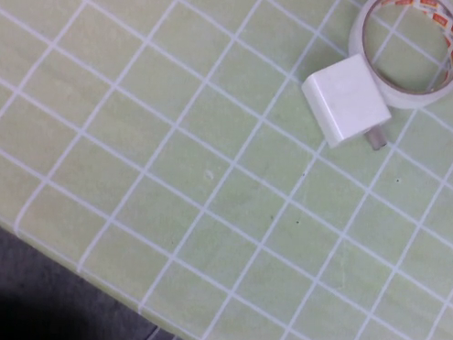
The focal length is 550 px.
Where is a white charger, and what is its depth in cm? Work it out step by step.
Location: (347, 99)
Edge pixels: (320, 123), (380, 95)
Span in the image = sqrt((380 - 320)^2 + (123 - 95)^2) = 66 px
Actual span ≈ 4.9 cm
Depth = focal length * actual span / span in the image = 550 * 4.9 / 66 = 40.8 cm
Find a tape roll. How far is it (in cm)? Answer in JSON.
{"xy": [411, 34], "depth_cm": 45.5}
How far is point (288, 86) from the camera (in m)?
0.42
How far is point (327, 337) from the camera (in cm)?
41.0
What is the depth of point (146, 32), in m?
0.40
